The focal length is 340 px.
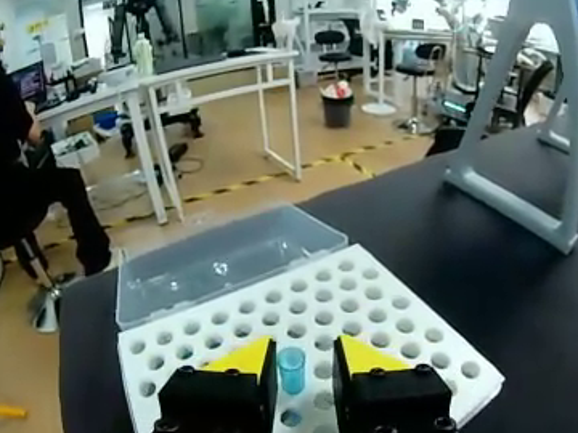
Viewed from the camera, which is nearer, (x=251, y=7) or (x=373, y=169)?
(x=373, y=169)

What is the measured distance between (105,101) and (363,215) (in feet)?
4.50

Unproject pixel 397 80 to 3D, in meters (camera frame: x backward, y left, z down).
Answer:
(-3.236, -1.123, -1.417)

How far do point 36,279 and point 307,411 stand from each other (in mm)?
1853

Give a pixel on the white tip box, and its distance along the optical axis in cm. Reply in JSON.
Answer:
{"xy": [415, 331], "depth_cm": 13.0}

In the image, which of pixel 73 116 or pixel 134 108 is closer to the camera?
pixel 73 116

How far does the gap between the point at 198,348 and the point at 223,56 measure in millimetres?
1702

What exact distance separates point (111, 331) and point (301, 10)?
190.19 inches

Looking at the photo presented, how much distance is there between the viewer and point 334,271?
0.534 ft

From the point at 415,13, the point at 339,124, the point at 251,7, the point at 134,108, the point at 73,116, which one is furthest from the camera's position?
the point at 251,7

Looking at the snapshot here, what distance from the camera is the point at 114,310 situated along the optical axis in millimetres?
235

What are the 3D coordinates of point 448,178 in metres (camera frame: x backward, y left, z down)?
(-0.352, -0.179, -0.042)

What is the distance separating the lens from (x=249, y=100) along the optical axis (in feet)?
11.99

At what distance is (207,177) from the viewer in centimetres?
214.4

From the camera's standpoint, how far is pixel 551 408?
0.13m

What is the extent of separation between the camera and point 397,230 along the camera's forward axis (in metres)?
0.29

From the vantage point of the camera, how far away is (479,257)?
252 millimetres

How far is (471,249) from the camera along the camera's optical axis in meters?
0.26
